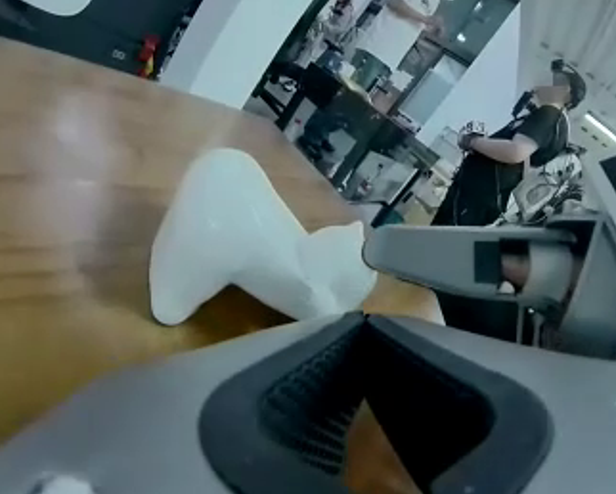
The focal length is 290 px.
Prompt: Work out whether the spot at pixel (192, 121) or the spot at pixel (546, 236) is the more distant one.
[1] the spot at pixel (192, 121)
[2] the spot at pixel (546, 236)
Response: 1

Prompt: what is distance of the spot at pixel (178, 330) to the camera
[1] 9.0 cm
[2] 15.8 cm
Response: 2

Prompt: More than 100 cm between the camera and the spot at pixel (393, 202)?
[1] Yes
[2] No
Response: 1

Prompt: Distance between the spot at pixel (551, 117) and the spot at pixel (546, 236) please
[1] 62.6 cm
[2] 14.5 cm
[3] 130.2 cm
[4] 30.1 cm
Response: 3

